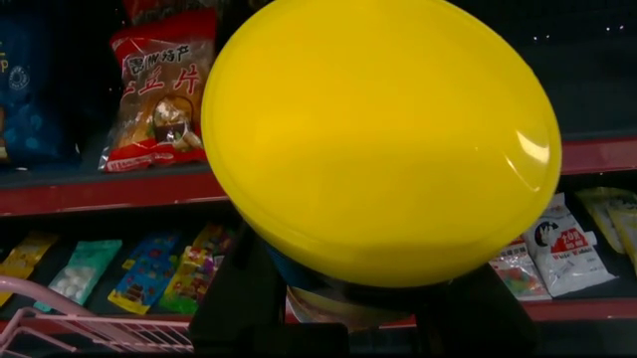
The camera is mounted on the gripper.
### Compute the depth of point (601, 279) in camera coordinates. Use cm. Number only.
66.1

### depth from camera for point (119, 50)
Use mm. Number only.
512

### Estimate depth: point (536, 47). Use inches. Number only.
22.9

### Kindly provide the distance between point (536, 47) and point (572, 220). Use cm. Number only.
39.6

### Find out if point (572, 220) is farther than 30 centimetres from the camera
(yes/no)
Yes

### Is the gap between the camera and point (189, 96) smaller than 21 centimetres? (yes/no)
No

